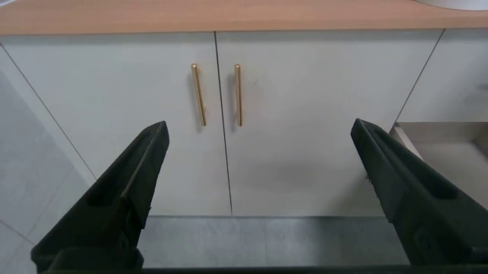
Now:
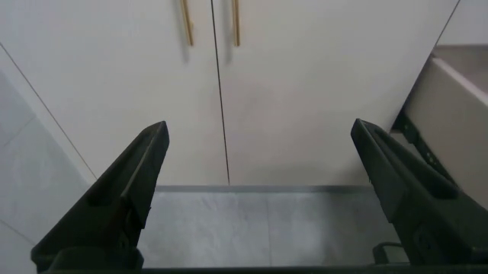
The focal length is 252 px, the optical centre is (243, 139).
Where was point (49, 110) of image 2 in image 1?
[85, 163]
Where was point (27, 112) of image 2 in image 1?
[67, 165]
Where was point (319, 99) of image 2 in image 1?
[306, 155]
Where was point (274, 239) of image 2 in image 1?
[270, 261]
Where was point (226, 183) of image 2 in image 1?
[229, 214]
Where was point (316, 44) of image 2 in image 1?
[302, 120]
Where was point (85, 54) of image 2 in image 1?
[119, 126]
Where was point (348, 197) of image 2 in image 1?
[335, 223]
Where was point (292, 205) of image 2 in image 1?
[286, 230]
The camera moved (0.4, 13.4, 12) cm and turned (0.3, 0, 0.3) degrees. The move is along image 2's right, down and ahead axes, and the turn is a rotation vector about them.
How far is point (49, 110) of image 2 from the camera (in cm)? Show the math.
Same point in image 1: (85, 163)
Lens distortion: small
Without the rotation = (85, 163) rotated by (-0.3, 0, -0.3) degrees = (85, 165)
Parallax in y = 165 − 110 = 55 px
Pixels from centre = 165 − 139 = 26 px
Depth = (focal length × move down − pixels from centre × move ahead) / parallax = (252 × 13.4 − 26 × 12) / 55 = (3376.8 − 312) / 55 = 3064.8 / 55 = 55.7 cm
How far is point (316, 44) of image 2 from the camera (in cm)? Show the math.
Same point in image 1: (302, 120)
Lens distortion: small
Without the rotation = (302, 120) rotated by (-0.3, 0, -0.3) degrees = (302, 121)
Parallax in y = 121 − 44 = 77 px
Pixels from centre = 121 − 139 = -18 px
Depth = (focal length × move down − pixels from centre × move ahead) / parallax = (252 × 13.4 − (-18) × 12) / 77 = (3376.8 − (-216)) / 77 = 3592.8 / 77 = 46.7 cm
